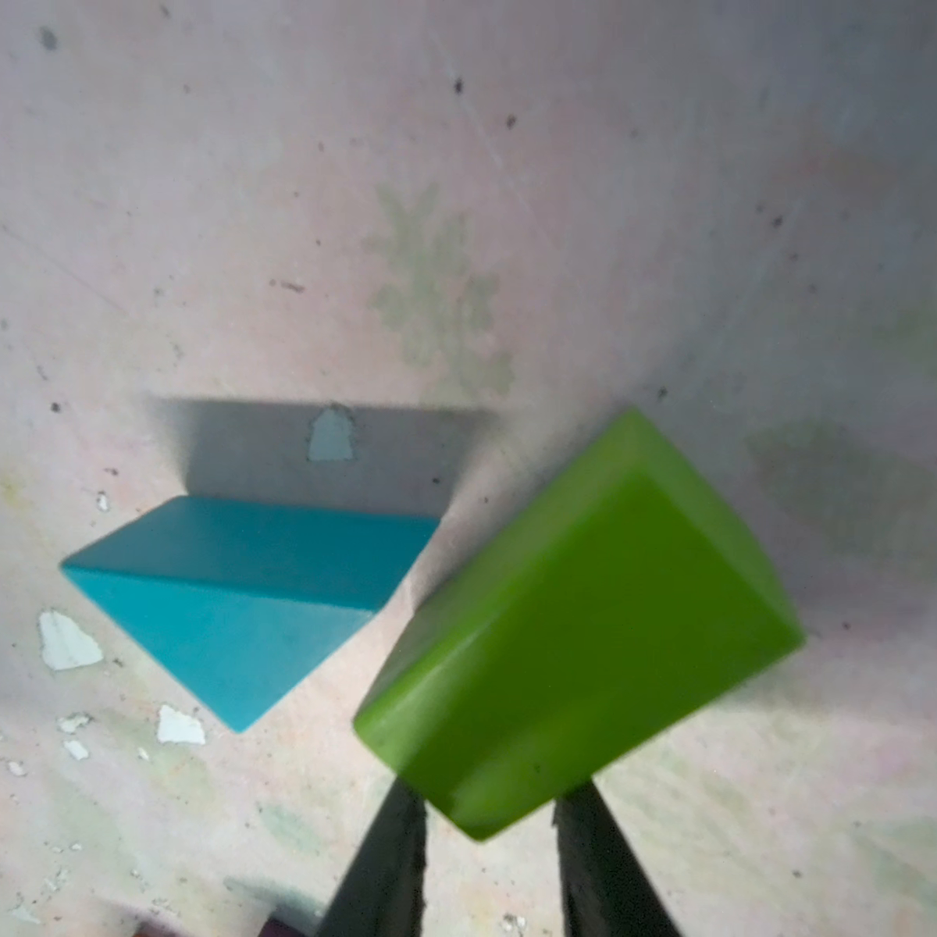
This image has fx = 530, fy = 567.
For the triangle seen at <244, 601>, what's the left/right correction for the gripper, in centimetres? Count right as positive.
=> -3.5
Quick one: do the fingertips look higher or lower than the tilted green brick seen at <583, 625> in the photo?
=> lower
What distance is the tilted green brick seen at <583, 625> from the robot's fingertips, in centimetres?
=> 4.5
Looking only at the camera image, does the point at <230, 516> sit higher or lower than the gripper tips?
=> higher
